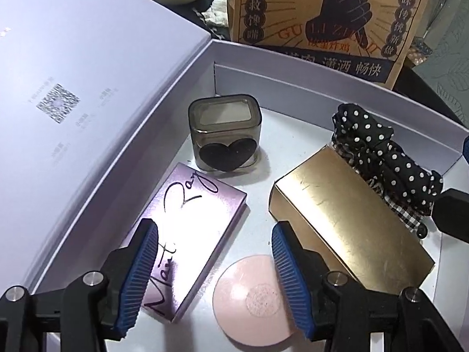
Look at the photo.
Would a 25 mm slot accommodate the smoky jar widthwise?
No

which is nearer, the open white box or the pink round compact
It's the pink round compact.

Find the depth of the purple case. I need it in millimetres.
It's 151 mm away.

